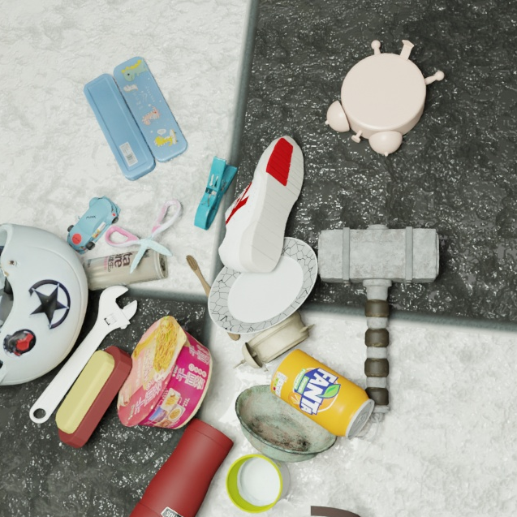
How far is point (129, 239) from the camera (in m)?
1.222
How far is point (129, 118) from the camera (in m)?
1.294
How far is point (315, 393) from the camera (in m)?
1.059
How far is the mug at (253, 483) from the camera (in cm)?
110.8
